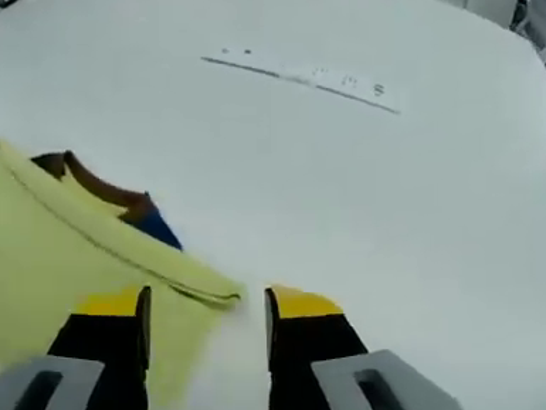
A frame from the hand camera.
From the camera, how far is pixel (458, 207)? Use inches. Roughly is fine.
roughly 11in
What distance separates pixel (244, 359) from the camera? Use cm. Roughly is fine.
roughly 20cm
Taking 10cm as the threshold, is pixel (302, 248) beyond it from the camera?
yep
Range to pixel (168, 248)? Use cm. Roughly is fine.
roughly 23cm
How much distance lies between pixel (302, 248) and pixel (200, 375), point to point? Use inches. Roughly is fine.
roughly 5in
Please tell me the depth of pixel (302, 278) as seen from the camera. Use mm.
roughly 235mm
